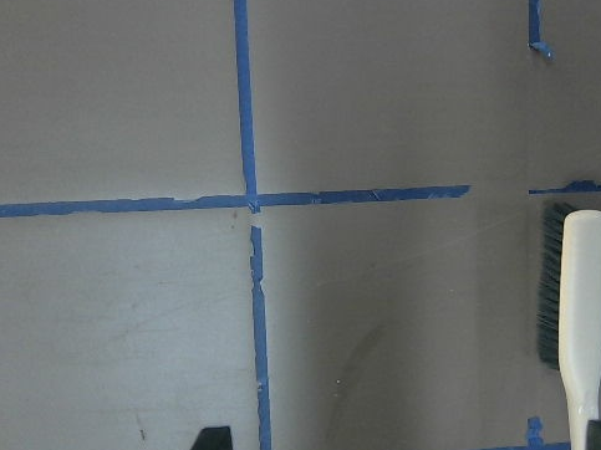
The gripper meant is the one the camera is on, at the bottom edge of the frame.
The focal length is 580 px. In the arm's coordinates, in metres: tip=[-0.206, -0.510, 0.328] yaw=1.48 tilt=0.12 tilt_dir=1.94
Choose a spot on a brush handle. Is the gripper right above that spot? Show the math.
Brush handle: at (587, 229)
Going straight down, the gripper lands at: (335, 277)
Gap right in the image ≈ 0.199 m
Gap up in the image ≈ 0.038 m
Image right, in the arm's axes = (cos(yaw), sin(yaw)) = (cos(1.48), sin(1.48)) = (0.091, 0.996)
Image up, in the arm's axes = (-sin(yaw), cos(yaw)) = (-0.996, 0.091)
Move = gap right × image right + gap up × image up = 0.199 × (0.091, 0.996) + 0.038 × (-0.996, 0.091) = (-0.020, 0.202) m
Target = tip + move = (-0.206, -0.510) + (-0.020, 0.202) = (-0.226, -0.308) m
Length of the move = √((-0.020)² + 0.202²) = 0.203 m
Lined up (within 0.02 m)? 0.203 ≥ 0.02, so no
